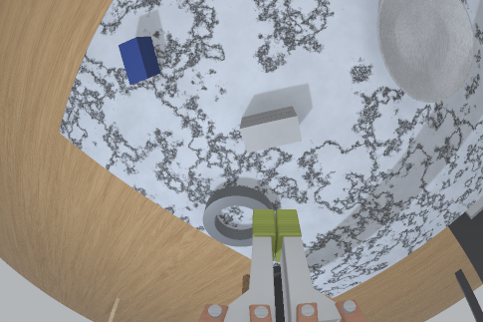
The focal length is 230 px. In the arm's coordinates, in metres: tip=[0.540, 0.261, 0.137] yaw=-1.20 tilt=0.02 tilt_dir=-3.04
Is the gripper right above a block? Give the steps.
Block: at (270, 129)
Spot straight below the gripper: (264, 110)
Error right in the image ≈ 0.006 m
Error up in the image ≈ -0.010 m
Image right, in the arm's axes = (cos(yaw), sin(yaw)) = (cos(-1.20), sin(-1.20)) = (0.362, -0.932)
Image up, in the arm's axes = (-sin(yaw), cos(yaw)) = (0.932, 0.362)
Move = error right × image right + error up × image up = 0.006 × (0.362, -0.932) + (-0.010) × (0.932, 0.362) = (-0.007, -0.009) m
Target = tip + move = (0.540, 0.261) + (-0.007, -0.009) = (0.533, 0.252) m
Distance to move = √((-0.007)² + (-0.009)²) = 0.011 m
Lined up (within 0.02 m)? 0.011 < 0.02, so yes
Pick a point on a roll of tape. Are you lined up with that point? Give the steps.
Roll of tape: at (227, 199)
Spot straight below the gripper: (264, 110)
Error right in the image ≈ -0.049 m
Error up in the image ≈ -0.124 m
Image right, in the arm's axes = (cos(yaw), sin(yaw)) = (cos(-1.20), sin(-1.20)) = (0.362, -0.932)
Image up, in the arm's axes = (-sin(yaw), cos(yaw)) = (0.932, 0.362)
Move = error right × image right + error up × image up = -0.049 × (0.362, -0.932) + (-0.124) × (0.932, 0.362) = (-0.133, 0.001) m
Target = tip + move = (0.540, 0.261) + (-0.133, 0.001) = (0.407, 0.262) m
Distance to move = √((-0.133)² + 0.001²) = 0.133 m
Lined up (within 0.02 m)? 0.133 ≥ 0.02, so no
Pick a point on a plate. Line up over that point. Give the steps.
Plate: at (425, 37)
Spot straight below the gripper: (264, 110)
Error right in the image ≈ 0.209 m
Error up in the image ≈ 0.128 m
Image right, in the arm's axes = (cos(yaw), sin(yaw)) = (cos(-1.20), sin(-1.20)) = (0.362, -0.932)
Image up, in the arm's axes = (-sin(yaw), cos(yaw)) = (0.932, 0.362)
Move = error right × image right + error up × image up = 0.209 × (0.362, -0.932) + 0.128 × (0.932, 0.362) = (0.195, -0.148) m
Target = tip + move = (0.540, 0.261) + (0.195, -0.148) = (0.735, 0.113) m
Distance to move = √(0.195² + (-0.148)²) = 0.245 m
Lined up before the move (within 0.02 m)? 0.245 ≥ 0.02, so no
